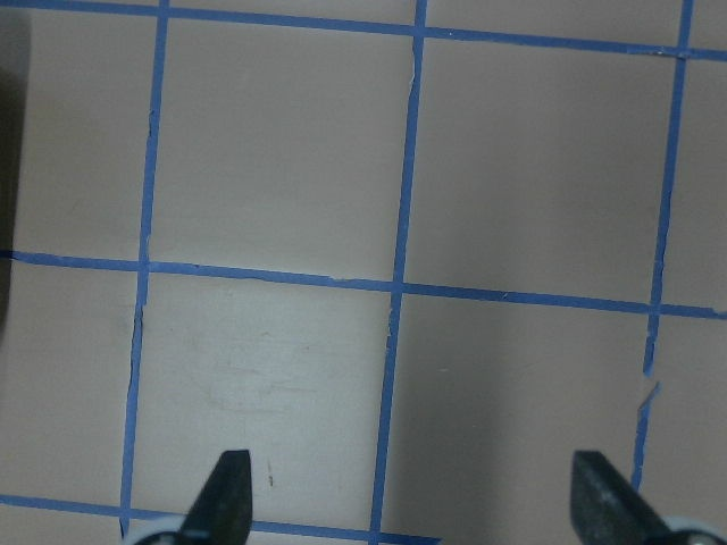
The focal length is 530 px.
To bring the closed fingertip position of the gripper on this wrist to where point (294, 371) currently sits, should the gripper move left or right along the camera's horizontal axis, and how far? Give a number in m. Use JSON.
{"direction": "left", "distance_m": 0.080}

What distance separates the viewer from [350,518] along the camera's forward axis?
0.502 metres

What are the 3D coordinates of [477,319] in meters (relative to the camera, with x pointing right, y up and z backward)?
(0.104, -0.042, -0.495)

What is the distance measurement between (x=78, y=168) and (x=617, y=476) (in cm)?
51.9

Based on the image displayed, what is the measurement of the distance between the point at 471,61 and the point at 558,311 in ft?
0.808

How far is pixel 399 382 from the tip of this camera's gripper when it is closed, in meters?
0.341

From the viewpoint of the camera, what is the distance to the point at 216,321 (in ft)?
1.638

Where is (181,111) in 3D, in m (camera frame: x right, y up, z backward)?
(-0.174, 0.153, -0.494)

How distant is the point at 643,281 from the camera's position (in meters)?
0.491

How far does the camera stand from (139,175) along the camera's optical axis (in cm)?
49.7

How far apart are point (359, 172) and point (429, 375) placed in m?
0.202

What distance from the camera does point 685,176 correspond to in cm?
48.8

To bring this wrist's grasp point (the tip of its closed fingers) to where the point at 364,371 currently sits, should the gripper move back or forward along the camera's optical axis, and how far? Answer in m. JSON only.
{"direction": "forward", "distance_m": 0.338}

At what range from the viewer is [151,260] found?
0.499m

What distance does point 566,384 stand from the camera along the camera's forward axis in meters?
0.495

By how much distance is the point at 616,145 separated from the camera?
0.488 meters

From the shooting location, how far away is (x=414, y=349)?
0.497 m

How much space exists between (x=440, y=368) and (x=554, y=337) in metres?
0.111

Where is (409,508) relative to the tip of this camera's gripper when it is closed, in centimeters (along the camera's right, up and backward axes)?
(2.9, -16.5, -34.1)

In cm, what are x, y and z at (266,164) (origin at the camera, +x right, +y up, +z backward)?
(-9.4, 10.4, -49.5)

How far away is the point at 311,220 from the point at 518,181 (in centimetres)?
19.7

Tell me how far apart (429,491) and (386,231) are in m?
0.250
